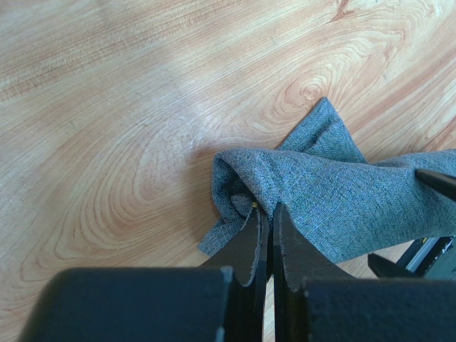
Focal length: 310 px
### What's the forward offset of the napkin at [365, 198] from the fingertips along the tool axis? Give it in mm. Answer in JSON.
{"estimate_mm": 17}

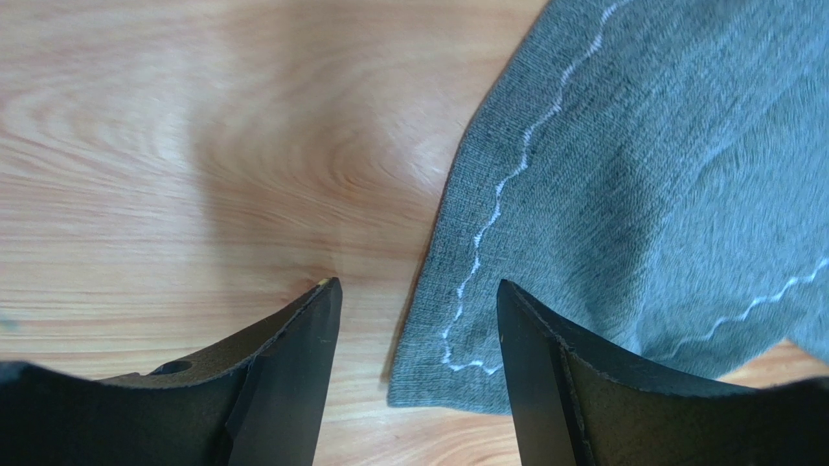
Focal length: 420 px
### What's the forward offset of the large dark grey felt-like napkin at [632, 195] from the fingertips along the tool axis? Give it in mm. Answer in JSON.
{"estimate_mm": 31}

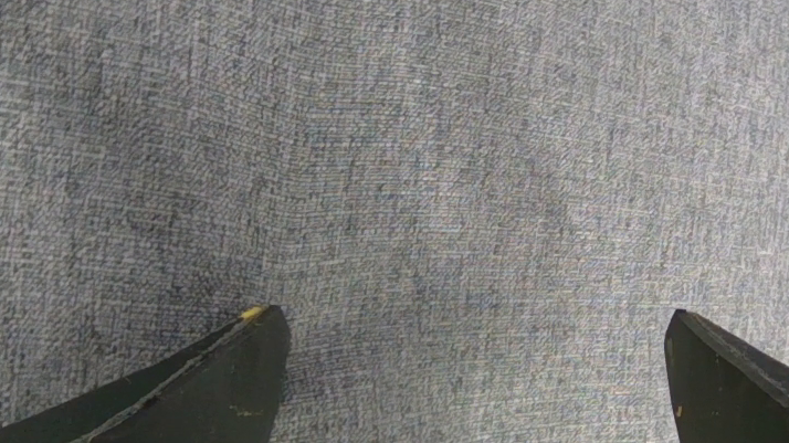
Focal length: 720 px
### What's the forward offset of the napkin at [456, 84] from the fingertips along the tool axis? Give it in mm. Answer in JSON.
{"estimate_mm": 59}

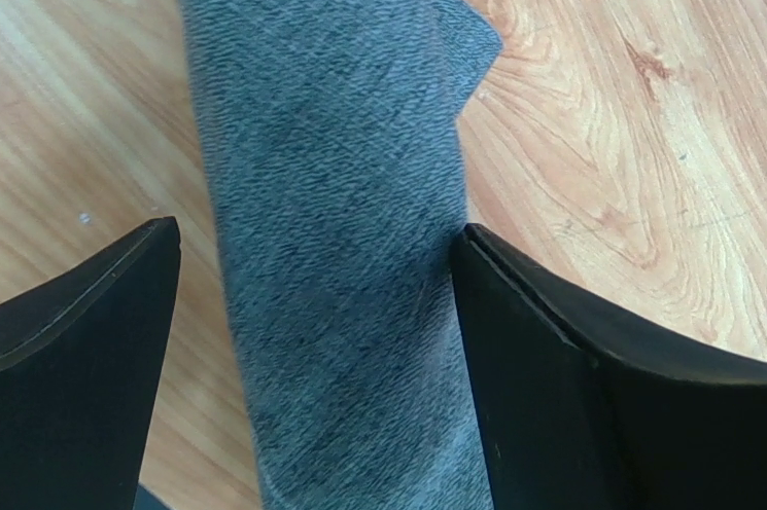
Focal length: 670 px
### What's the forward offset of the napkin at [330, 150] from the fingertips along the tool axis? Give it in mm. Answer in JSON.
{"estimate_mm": 6}

